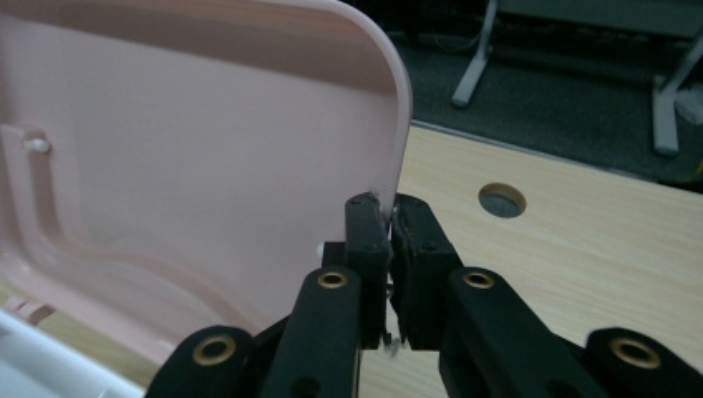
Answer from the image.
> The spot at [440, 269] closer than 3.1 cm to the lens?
no
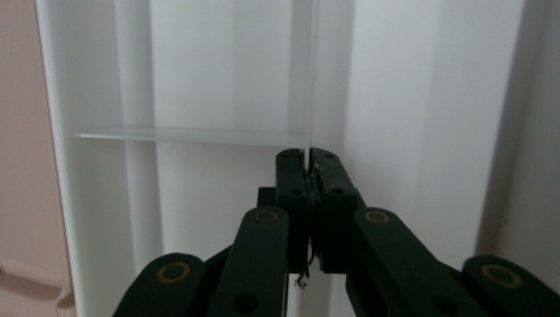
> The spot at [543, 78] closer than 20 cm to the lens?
yes
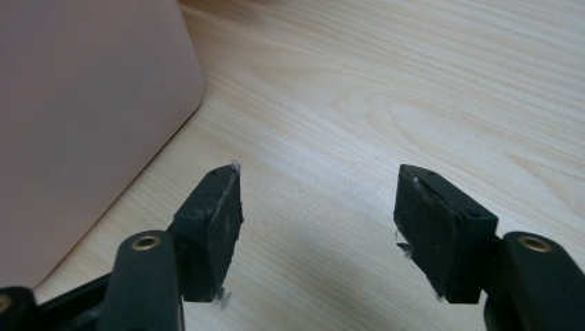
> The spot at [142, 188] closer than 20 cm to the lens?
yes
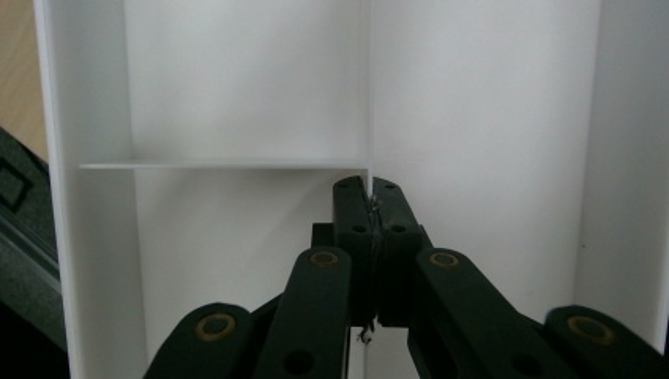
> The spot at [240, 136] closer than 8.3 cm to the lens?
no
